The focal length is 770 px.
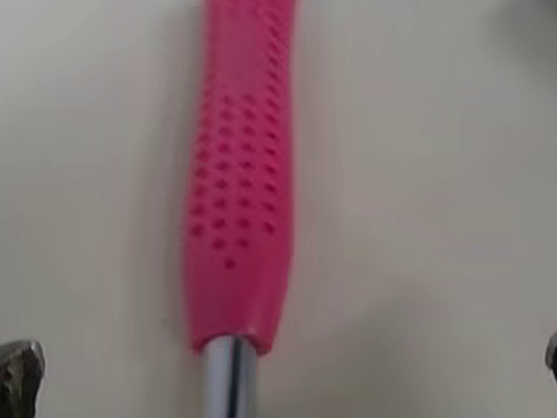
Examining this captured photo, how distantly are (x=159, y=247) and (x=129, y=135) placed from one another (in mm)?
32

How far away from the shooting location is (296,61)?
19.2 centimetres

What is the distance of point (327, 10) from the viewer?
20.2 cm

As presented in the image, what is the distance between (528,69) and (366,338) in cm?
8.3

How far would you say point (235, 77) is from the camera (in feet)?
0.547

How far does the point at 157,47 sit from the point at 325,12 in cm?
4.4

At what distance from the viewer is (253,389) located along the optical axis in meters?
0.126

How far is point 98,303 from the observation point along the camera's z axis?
0.148m

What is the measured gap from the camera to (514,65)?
0.189m

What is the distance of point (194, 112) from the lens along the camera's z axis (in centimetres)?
18.1

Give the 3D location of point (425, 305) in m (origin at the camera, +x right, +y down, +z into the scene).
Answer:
(0.028, 0.019, 0.149)

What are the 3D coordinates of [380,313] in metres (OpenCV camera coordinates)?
(0.019, 0.020, 0.148)

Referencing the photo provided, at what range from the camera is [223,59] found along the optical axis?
0.172 meters

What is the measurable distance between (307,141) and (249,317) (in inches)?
2.25

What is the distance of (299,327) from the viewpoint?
146mm

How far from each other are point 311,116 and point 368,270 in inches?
1.71

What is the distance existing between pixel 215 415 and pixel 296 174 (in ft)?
0.212

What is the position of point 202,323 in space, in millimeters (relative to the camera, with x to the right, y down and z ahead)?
(-13, 20, 132)
